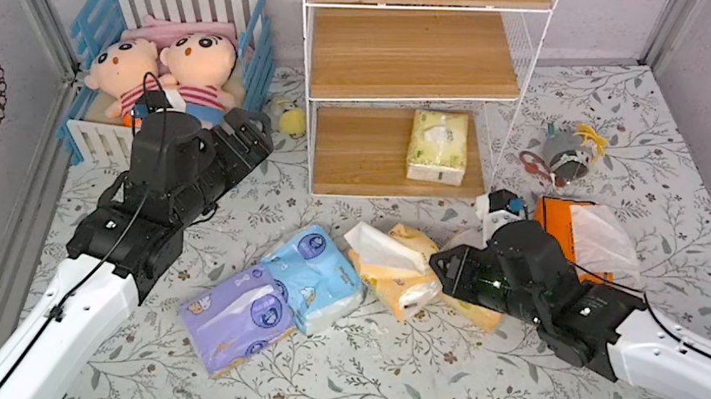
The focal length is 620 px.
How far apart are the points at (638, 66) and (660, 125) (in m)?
0.156
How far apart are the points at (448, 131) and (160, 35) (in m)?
0.557
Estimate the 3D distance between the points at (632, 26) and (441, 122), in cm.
46.6
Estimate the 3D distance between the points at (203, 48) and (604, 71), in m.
0.789
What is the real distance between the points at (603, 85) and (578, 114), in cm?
10.2
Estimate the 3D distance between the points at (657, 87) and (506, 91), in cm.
52.0
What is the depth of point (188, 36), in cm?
103.6
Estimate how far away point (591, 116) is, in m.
1.158
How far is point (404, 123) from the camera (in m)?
1.109
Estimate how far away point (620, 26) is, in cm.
123.8
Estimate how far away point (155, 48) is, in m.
1.079
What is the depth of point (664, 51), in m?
1.234
